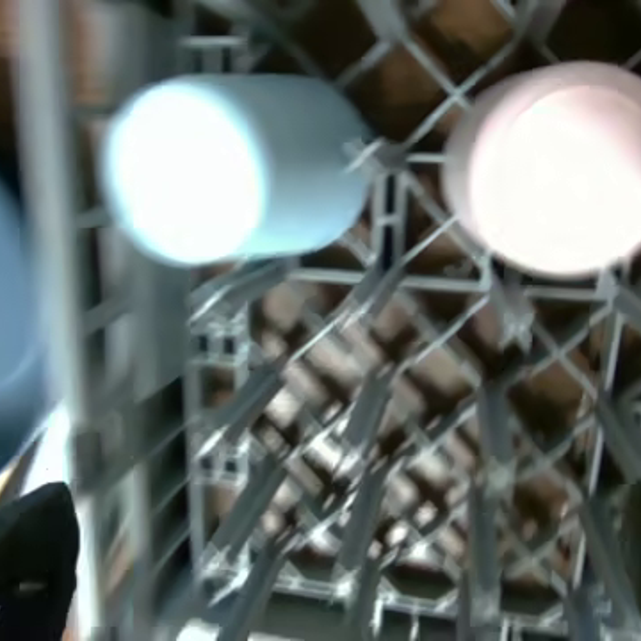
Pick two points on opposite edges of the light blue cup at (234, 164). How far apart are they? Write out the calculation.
Actual size ≈ 5.8 cm
Edge pixels: (227, 75), (242, 258)
Size in pixels = √((242 - 227)² + (258 - 75)²) = 184 px
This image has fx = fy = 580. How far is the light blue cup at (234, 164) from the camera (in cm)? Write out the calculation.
Depth = focal length × actual size / size in pixels = 580 × 5.8 / 184 = 18.3 cm
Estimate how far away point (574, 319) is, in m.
0.259
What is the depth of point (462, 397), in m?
0.285
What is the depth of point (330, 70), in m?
0.259
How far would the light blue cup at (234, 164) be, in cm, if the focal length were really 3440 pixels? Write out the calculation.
Depth = focal length × actual size / size in pixels = 3440 × 5.8 / 184 = 108.4 cm
